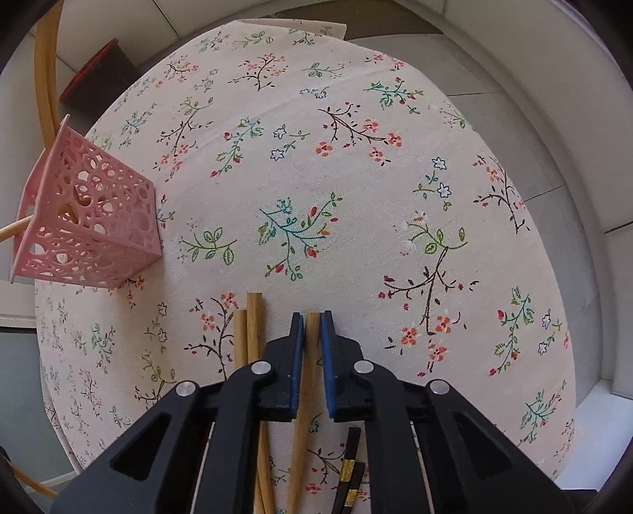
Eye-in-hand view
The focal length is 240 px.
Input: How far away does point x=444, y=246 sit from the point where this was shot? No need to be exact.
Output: 12 centimetres
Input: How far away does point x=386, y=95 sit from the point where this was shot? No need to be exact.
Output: 14 centimetres
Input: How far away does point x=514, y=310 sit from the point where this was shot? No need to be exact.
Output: 11 centimetres
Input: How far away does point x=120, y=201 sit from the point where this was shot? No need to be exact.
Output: 12 centimetres
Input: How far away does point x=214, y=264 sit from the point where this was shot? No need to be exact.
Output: 14 centimetres
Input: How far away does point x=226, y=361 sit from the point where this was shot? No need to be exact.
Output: 13 centimetres
